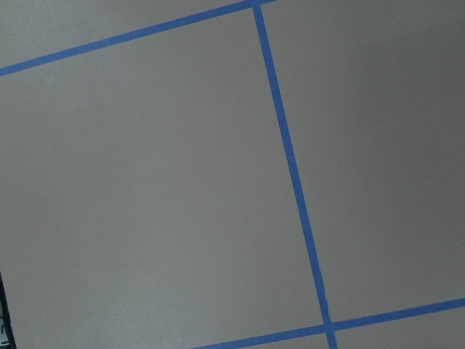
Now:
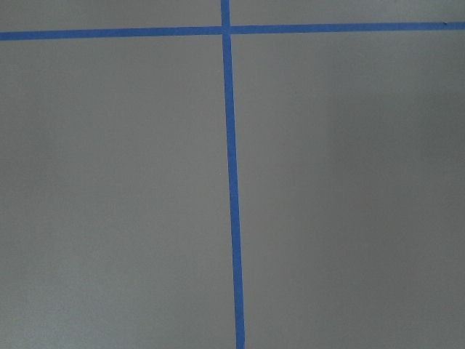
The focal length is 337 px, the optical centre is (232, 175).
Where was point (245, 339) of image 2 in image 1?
[324, 288]
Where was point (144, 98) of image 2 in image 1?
[192, 84]
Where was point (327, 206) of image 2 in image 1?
[384, 152]
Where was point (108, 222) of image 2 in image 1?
[182, 203]
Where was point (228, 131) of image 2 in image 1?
[274, 99]
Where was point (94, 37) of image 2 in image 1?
[136, 38]
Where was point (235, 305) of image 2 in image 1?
[309, 259]
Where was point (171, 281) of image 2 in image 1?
[247, 246]
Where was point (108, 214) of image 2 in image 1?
[181, 195]
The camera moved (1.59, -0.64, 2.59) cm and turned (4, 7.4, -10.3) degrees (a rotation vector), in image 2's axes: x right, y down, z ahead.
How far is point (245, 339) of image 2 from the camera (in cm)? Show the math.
Match in image 1: (324, 288)
Lens distortion: small
Corrected for the turn = (324, 288) rotated by (-4, -7.4, 10.3) degrees = (257, 323)
Shift in y = 323 - 339 = -16 px
Pixels from centre = 323 - 175 = 148 px
Depth = (focal length · move down - pixels from centre · move ahead) / shift = (337 · (-0.64) - 148 · 2.59) / (-16) = (-215.68 - 383.32) / (-16) = -599 / (-16) = 37.4 cm
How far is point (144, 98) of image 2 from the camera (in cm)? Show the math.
Match in image 1: (192, 84)
Lens distortion: small
Corrected for the turn = (192, 84) rotated by (-4, -7.4, 10.3) degrees = (163, 98)
Shift in x = 163 - 144 = 19 px
Pixels from centre = 163 - 232 = -69 px
Depth = (focal length · move right - pixels from centre · move ahead) / shift = (337 · 1.59 - (-69) · 2.59) / 19 = (535.83 - (-178.71)) / 19 = 714.54 / 19 = 37.6 cm
